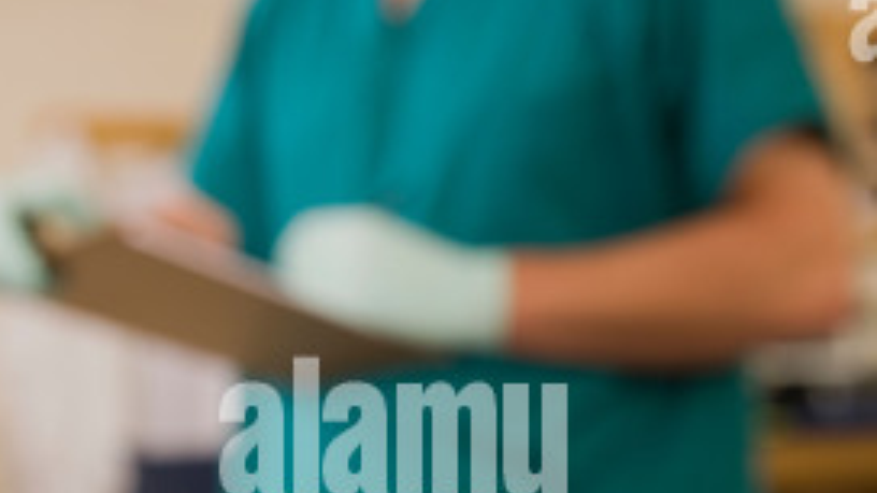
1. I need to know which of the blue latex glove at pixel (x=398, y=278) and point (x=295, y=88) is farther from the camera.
point (x=295, y=88)
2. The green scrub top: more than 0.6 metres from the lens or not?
yes
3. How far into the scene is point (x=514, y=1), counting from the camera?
about 1.58 metres
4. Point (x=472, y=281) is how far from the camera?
about 1.49 metres
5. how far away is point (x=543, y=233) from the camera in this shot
about 1.60 metres
